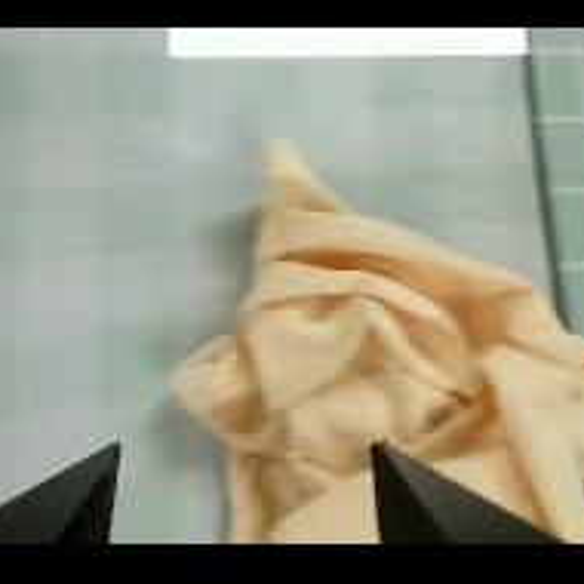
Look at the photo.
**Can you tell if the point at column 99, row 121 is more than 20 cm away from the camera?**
yep

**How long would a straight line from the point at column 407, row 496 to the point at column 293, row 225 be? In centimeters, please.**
22.3 cm

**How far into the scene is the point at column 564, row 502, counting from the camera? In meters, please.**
0.345 m

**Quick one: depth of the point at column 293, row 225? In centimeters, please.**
37.2 cm

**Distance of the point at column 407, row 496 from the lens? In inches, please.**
6.6 in

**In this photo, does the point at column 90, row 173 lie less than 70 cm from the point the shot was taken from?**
yep

